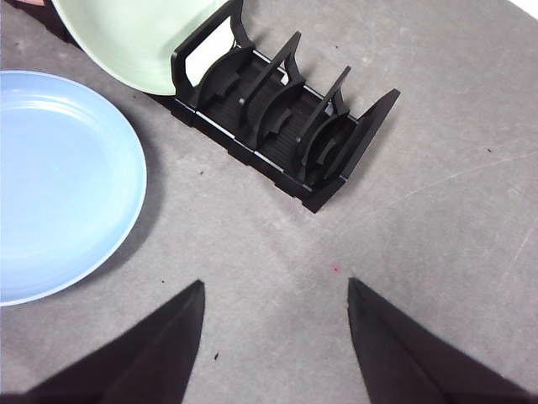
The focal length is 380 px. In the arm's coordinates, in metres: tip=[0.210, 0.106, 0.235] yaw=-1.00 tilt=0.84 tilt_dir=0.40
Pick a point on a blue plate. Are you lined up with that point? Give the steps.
Blue plate: pixel (59, 186)
Going straight down, the gripper lands at: (225, 350)
Error right in the image ~ -0.149 m
Error up in the image ~ 0.123 m
Image right, in the arm's axes = (cos(yaw), sin(yaw)) = (cos(-1.00), sin(-1.00)) = (0.540, -0.841)
Image up, in the arm's axes = (-sin(yaw), cos(yaw)) = (0.841, 0.540)
Move = error right * image right + error up * image up = -0.149 * (0.540, -0.841) + 0.123 * (0.841, 0.540) = (0.023, 0.192) m
Goal = tip + move = (0.210, 0.106) + (0.023, 0.192) = (0.233, 0.298) m
Distance to move = sqrt(0.023**2 + 0.192**2) = 0.193 m
Lined up (within 0.02 m)? 0.193 >= 0.02, so no
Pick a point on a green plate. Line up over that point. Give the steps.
Green plate: pixel (135, 38)
Going straight down, the gripper lands at: (225, 350)
Error right in the image ~ -0.103 m
Error up in the image ~ 0.253 m
Image right, in the arm's axes = (cos(yaw), sin(yaw)) = (cos(-1.00), sin(-1.00)) = (0.540, -0.841)
Image up, in the arm's axes = (-sin(yaw), cos(yaw)) = (0.841, 0.540)
Move = error right * image right + error up * image up = -0.103 * (0.540, -0.841) + 0.253 * (0.841, 0.540) = (0.157, 0.223) m
Goal = tip + move = (0.210, 0.106) + (0.157, 0.223) = (0.367, 0.329) m
Distance to move = sqrt(0.157**2 + 0.223**2) = 0.273 m
Lined up before the move (within 0.02 m)? 0.273 >= 0.02, so no
